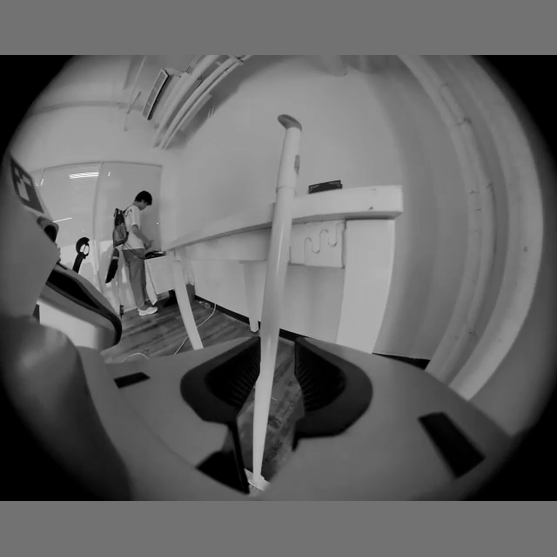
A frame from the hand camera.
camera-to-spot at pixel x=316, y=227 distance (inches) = 5.7
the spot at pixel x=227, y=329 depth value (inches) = 42.3
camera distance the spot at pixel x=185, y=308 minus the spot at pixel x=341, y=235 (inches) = 17.3
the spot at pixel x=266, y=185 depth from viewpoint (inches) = 30.3
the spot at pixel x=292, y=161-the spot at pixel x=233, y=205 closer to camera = spot at pixel x=292, y=161
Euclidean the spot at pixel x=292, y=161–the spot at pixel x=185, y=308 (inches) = 28.7
